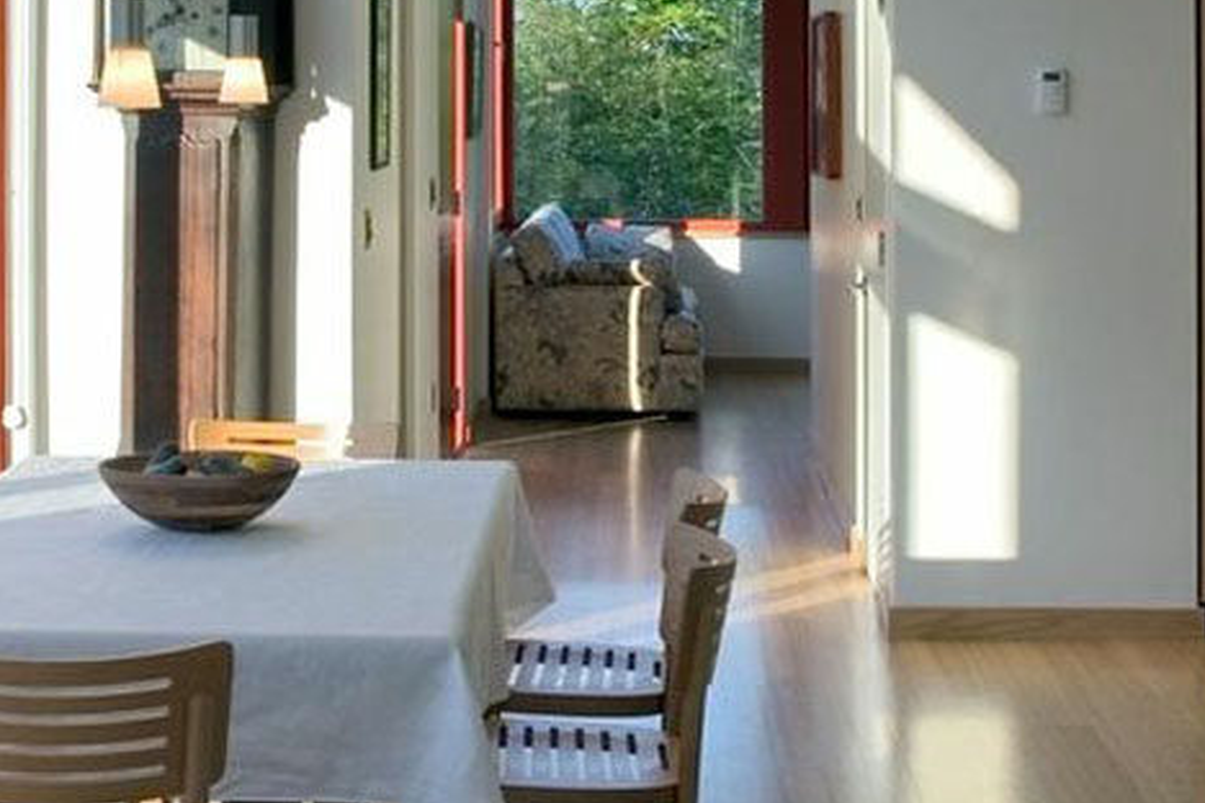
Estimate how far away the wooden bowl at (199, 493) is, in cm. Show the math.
Opposite edges: (100, 478), (298, 478)
Physical size ≈ 36.0 cm
Size in the image = 298 − 100 = 198 px
Focal length ≈ 2520 px
Distance = focal length × physical size ÷ size in the image = 2520 × 36.0 ÷ 198 = 458.2 cm
